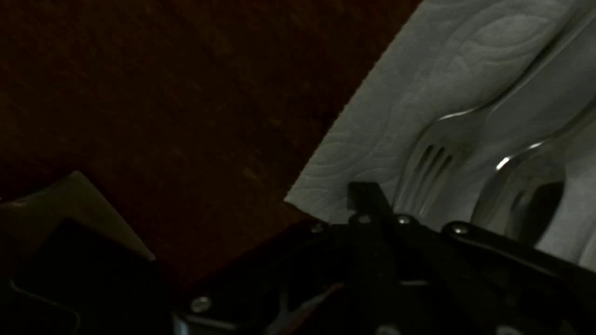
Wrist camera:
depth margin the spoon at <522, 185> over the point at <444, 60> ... 2.6 centimetres
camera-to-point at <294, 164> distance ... 16.5 centimetres
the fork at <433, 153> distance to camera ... 15.2 centimetres
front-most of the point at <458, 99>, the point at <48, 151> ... the point at <458, 99>
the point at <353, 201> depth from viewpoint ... 15.2 centimetres
